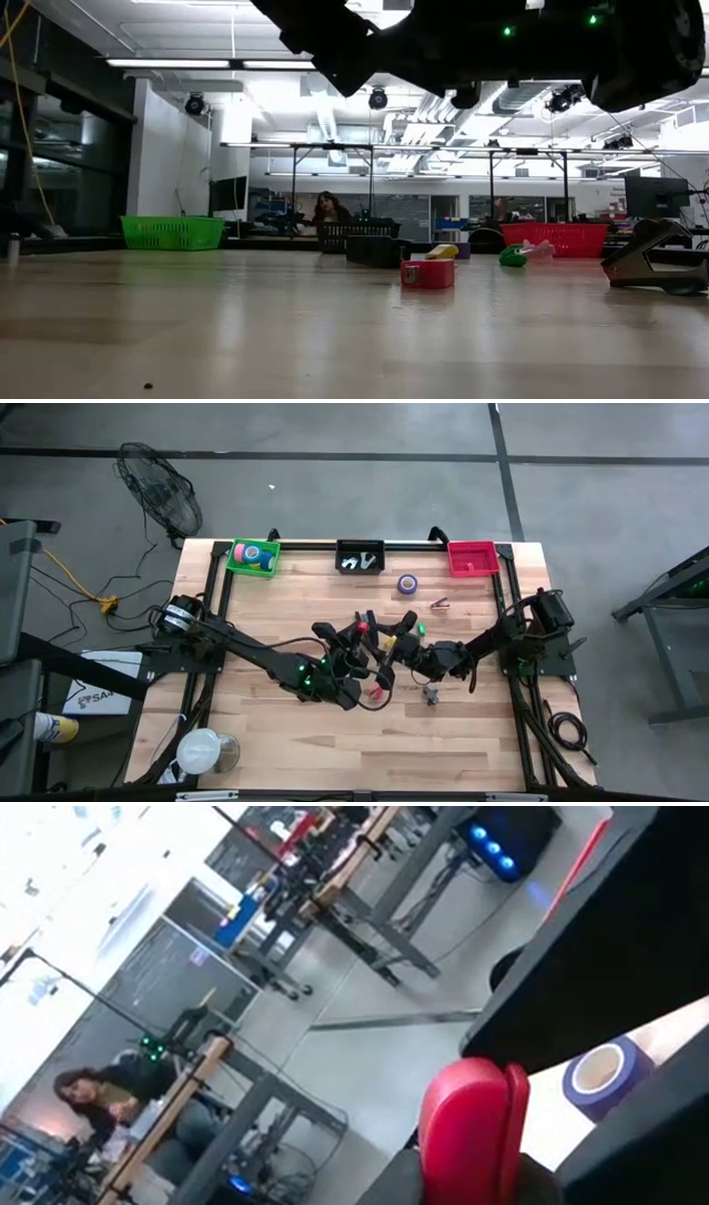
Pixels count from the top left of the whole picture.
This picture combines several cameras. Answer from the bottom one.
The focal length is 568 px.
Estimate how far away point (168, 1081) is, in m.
3.425
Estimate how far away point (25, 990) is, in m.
3.625
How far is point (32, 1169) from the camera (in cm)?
344.9
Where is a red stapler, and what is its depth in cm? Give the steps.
Pixel: (467, 1200)
Edges: (421, 1171), (517, 1184)
Apparent span = sqrt((517 - 421)^2 + (1184 - 1171)^2) = 97 px
True span: about 1.6 cm
Depth = focal length * true span / apparent span = 568 * 1.6 / 97 = 9.4 cm
